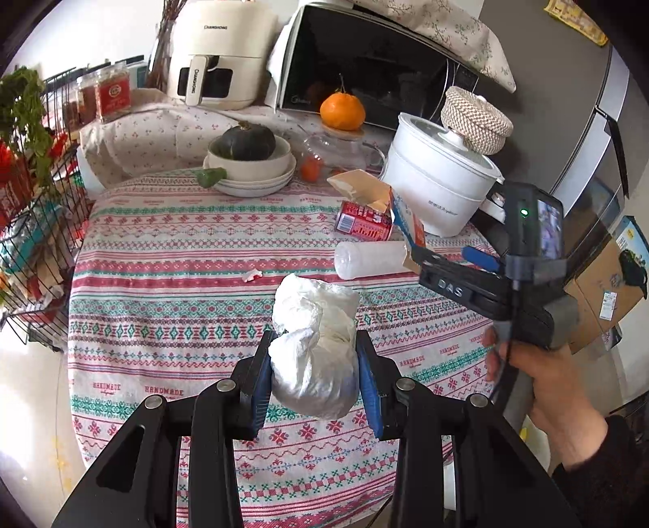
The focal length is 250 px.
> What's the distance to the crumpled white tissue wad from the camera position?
9.8 cm.
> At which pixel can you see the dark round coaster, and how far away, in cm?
No dark round coaster in view.
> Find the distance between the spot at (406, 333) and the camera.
30.1 cm.
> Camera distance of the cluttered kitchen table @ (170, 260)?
28.2 cm.
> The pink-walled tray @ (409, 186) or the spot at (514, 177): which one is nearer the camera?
Not in this picture.
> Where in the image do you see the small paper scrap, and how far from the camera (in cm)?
(252, 276), 30.0 cm
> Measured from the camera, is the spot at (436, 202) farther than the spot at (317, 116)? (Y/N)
N.
